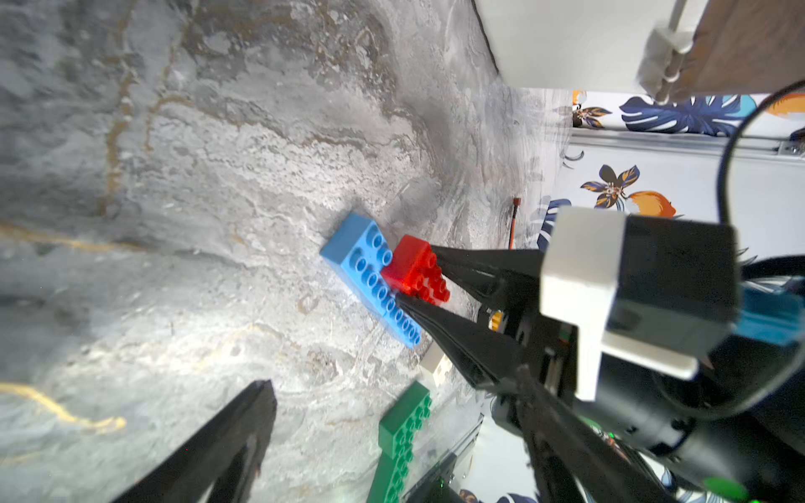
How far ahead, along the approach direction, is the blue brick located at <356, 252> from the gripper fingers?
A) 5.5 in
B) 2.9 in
B
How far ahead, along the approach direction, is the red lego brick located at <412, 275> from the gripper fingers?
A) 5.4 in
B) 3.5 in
B
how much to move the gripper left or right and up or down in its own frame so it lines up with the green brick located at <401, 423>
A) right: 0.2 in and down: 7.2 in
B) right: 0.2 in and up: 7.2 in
A
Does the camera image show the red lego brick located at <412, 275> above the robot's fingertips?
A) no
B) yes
B
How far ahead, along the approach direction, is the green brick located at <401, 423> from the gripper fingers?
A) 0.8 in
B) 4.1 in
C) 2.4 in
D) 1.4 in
B
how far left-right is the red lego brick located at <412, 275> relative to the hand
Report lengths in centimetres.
right: 1.0 cm
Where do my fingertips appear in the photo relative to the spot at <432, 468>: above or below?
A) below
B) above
B
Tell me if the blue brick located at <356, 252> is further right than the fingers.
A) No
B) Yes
A
